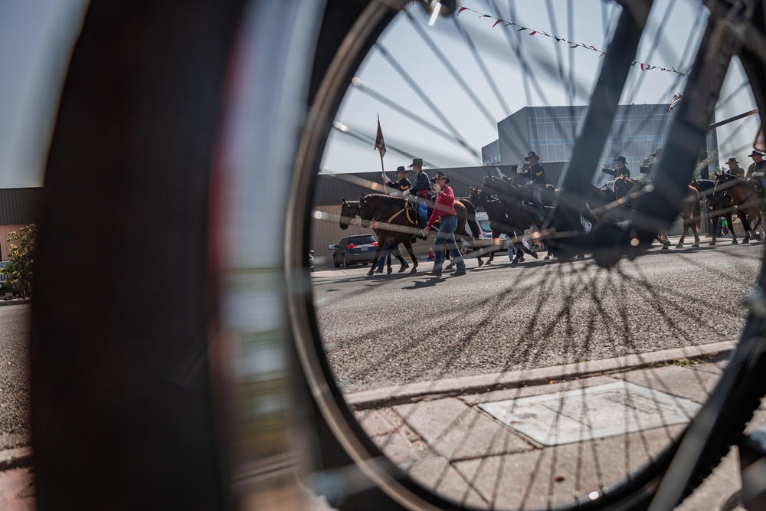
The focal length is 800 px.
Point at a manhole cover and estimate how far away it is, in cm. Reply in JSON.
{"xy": [590, 412], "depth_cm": 325.5}
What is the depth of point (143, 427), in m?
1.786
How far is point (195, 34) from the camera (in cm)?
182.0
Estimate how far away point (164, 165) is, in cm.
180.2
